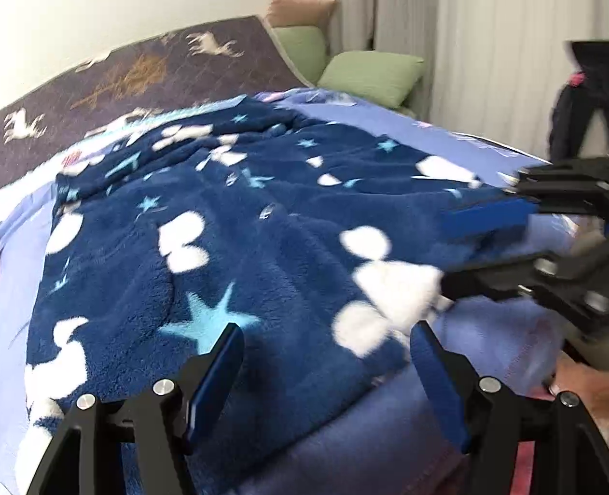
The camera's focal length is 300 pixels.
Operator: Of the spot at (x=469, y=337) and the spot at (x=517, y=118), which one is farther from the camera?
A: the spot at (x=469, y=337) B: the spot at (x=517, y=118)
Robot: B
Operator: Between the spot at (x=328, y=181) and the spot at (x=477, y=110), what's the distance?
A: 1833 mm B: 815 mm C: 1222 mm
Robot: C
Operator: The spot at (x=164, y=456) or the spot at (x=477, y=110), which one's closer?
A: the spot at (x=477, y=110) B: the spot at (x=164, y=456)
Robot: B
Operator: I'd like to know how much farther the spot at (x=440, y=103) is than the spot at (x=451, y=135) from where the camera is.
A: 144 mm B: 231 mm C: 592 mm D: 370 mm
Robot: C
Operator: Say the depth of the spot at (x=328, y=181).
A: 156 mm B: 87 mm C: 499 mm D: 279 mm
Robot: D
